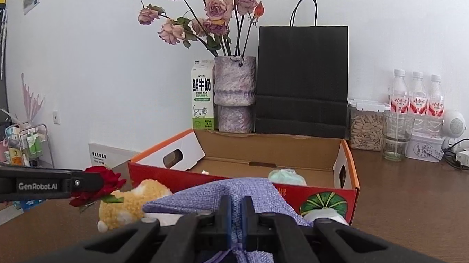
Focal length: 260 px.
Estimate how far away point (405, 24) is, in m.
0.592
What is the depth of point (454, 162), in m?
0.508
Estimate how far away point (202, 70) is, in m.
0.796
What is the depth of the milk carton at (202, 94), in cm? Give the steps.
Actual span ≈ 7.1 cm
Endpoints: (191, 94), (213, 94)
Span in pixels = 213 - 191 = 22 px
Depth = focal length · actual span / span in pixels = 260 · 7.1 / 22 = 83.9 cm
